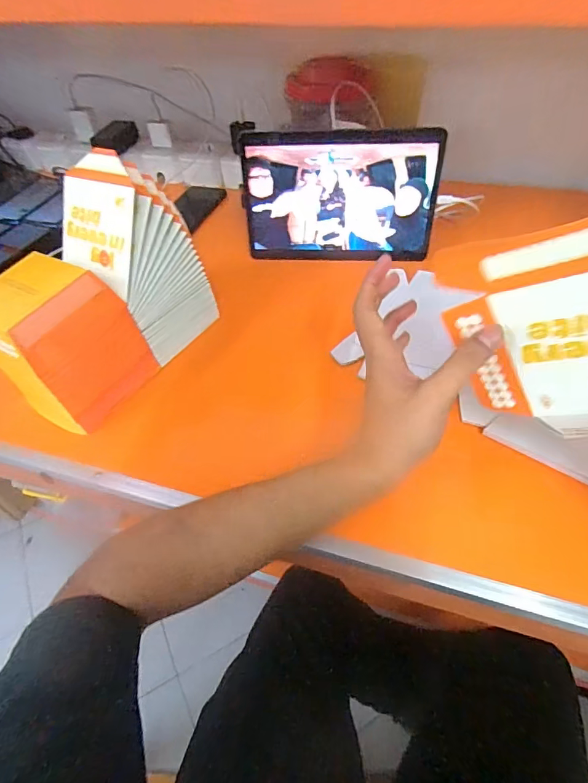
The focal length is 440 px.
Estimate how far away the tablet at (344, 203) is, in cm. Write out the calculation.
Edge pixels: (242, 195), (438, 193)
Actual size ≈ 26.0 cm
Size in the image = √((438 − 242)² + (195 − 193)²) = 196 px
Distance = focal length × actual size / size in the image = 440 × 26.0 / 196 = 58.4 cm
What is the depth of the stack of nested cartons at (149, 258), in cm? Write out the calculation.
Edge pixels: (66, 171), (209, 327)
Actual size ≈ 23.0 cm
Size in the image = √((209 − 66)² + (327 − 171)²) = 212 px
Distance = focal length × actual size / size in the image = 440 × 23.0 / 212 = 47.7 cm
